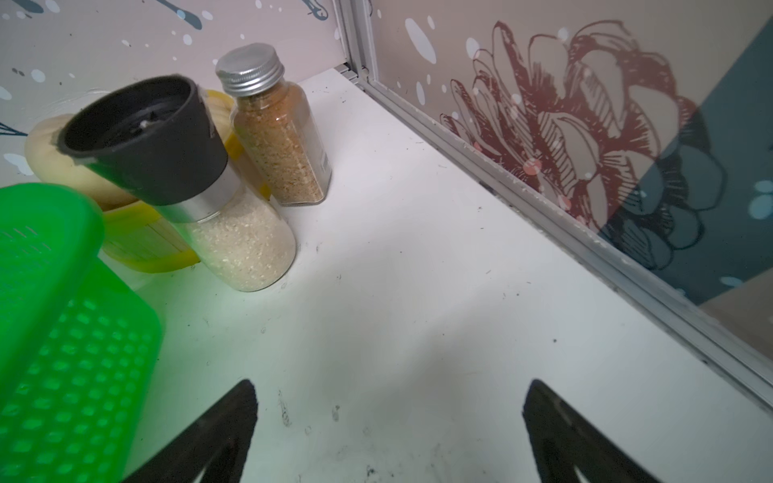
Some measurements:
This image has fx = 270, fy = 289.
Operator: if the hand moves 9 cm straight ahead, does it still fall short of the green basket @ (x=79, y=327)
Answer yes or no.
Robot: No
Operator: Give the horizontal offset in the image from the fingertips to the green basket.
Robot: 15.8 cm to the left or so.
